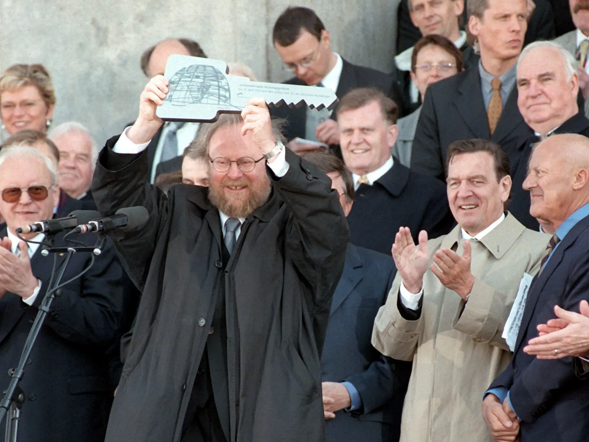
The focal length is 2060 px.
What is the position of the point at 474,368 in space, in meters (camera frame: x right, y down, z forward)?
(0.86, 0.70, 9.79)

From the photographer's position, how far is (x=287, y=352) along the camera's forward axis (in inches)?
299

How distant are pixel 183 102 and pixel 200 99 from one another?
0.08 metres

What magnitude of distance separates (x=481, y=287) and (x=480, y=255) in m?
0.71

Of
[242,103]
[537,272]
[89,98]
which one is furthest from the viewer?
[89,98]

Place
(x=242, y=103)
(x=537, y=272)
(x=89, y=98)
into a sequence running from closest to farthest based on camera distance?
(x=242, y=103), (x=537, y=272), (x=89, y=98)

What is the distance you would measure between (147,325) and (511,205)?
14.2ft

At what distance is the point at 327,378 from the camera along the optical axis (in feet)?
33.2

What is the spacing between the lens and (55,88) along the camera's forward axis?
16085mm

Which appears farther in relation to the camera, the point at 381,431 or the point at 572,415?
the point at 381,431

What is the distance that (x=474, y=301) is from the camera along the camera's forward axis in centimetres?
938

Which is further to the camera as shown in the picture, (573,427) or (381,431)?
(381,431)

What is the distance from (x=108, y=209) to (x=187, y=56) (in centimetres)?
64

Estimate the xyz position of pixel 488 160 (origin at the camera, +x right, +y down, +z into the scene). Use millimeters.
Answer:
(995, -309, 10561)

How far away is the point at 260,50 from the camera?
16126mm

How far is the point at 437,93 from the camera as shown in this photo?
13225 mm

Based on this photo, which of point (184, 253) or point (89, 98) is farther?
point (89, 98)

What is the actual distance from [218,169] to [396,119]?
4.58 meters

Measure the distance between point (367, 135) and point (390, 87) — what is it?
8.40 ft

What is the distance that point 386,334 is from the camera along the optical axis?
32.2 ft

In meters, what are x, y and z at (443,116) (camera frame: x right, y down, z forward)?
(0.94, -0.66, 13.00)

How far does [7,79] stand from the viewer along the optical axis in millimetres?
13928

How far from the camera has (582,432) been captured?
8.33 m
